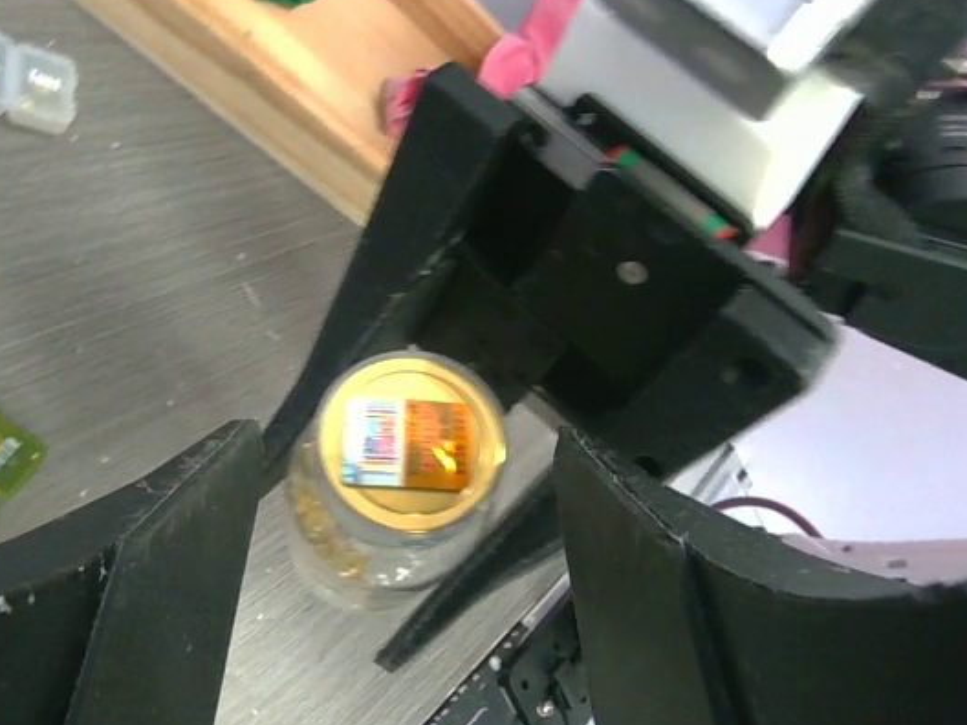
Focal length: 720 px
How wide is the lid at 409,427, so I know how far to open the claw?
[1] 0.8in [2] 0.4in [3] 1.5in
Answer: 3
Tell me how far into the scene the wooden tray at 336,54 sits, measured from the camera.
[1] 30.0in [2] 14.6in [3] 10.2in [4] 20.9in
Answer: 4
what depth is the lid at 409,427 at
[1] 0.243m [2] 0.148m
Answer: 2
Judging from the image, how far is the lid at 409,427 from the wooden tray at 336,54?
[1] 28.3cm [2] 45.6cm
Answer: 2
